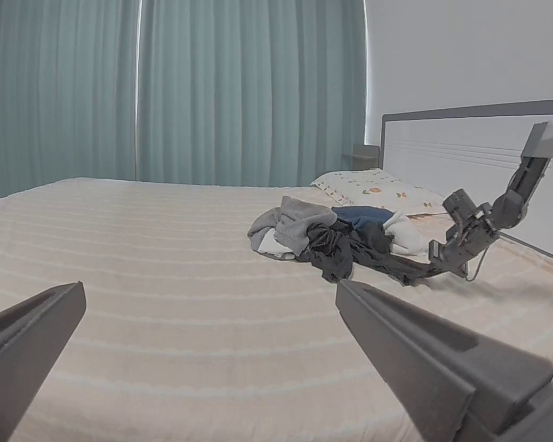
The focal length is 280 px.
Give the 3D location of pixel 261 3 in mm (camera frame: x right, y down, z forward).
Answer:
(-34, -1525, 1586)

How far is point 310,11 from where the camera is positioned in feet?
5.443

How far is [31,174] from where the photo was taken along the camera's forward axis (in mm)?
1719

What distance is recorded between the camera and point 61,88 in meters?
1.541

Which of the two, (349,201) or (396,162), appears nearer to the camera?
(349,201)

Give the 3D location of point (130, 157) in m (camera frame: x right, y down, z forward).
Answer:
(-1.073, -0.442, 1.806)

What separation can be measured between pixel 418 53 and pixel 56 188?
206.9cm

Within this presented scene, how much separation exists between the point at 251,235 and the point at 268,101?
129.1cm

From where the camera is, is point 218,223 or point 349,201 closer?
point 218,223

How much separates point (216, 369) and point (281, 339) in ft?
0.411

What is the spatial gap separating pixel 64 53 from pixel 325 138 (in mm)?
2173

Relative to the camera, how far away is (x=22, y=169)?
5.550 feet

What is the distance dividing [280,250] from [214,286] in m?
0.211

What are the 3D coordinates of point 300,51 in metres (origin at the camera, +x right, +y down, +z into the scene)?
(0.221, -1.181, 1.751)

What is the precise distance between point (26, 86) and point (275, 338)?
258.3 centimetres

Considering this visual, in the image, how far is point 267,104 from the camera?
1836 mm

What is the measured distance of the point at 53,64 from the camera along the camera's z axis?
1.463m

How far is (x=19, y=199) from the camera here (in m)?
0.908

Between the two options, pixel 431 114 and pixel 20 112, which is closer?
pixel 431 114

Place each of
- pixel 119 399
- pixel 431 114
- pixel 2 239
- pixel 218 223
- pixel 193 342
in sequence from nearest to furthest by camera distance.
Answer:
1. pixel 119 399
2. pixel 193 342
3. pixel 2 239
4. pixel 218 223
5. pixel 431 114

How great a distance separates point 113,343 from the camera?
385mm

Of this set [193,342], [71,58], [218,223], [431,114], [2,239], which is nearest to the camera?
[193,342]

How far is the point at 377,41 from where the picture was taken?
1.621 meters
